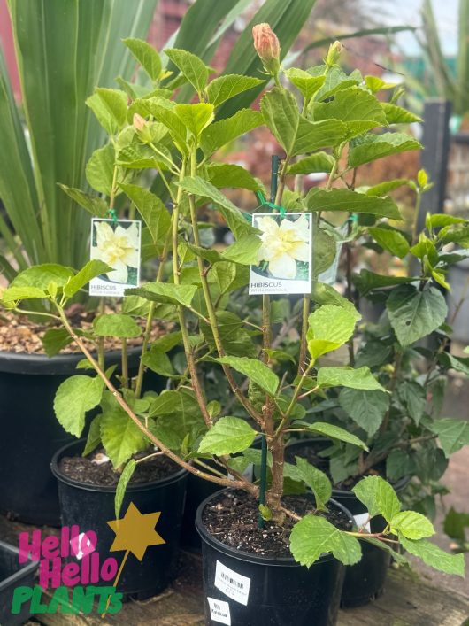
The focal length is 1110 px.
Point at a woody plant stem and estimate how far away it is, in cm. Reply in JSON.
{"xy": [142, 427], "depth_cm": 144.8}
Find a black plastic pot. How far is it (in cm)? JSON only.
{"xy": [372, 557], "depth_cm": 164.3}
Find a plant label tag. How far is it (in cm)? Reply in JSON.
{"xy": [282, 254], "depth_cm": 137.8}
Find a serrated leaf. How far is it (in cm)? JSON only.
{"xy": [351, 203], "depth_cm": 136.4}
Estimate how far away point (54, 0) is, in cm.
169.1
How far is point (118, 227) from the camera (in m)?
1.582
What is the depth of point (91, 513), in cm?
157.6
